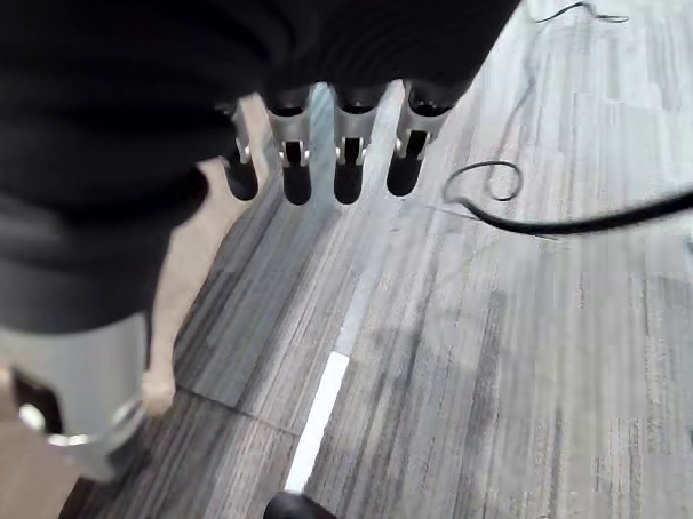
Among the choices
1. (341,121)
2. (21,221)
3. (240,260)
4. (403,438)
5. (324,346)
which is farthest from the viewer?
(240,260)

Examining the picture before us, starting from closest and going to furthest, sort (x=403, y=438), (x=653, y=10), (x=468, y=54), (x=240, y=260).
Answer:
(x=468, y=54) < (x=403, y=438) < (x=240, y=260) < (x=653, y=10)

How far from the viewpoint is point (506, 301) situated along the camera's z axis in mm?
600

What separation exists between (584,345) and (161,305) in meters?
0.602

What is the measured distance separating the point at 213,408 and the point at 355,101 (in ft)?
1.712

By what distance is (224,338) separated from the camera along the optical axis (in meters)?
0.574

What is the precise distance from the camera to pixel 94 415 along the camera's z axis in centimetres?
7.4

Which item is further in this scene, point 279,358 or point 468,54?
point 279,358

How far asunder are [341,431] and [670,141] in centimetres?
89.5

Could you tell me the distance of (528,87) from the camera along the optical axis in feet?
2.822

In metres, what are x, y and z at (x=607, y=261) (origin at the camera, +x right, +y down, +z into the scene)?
(0.460, 0.004, 0.636)

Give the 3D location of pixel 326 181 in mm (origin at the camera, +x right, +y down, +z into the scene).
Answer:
(-41, -159, 736)

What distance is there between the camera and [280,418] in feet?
1.691

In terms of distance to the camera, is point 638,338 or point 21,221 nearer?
point 21,221

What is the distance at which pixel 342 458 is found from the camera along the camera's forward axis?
19.28 inches

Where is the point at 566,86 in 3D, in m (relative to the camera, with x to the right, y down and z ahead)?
(0.513, -0.403, 0.859)

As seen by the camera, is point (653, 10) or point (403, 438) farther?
point (653, 10)

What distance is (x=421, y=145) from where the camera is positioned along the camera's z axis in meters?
0.141

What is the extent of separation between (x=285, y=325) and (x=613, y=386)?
1.673ft

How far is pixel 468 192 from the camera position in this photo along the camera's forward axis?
0.716 m

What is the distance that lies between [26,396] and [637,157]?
981mm

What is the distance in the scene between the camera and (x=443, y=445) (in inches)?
19.51
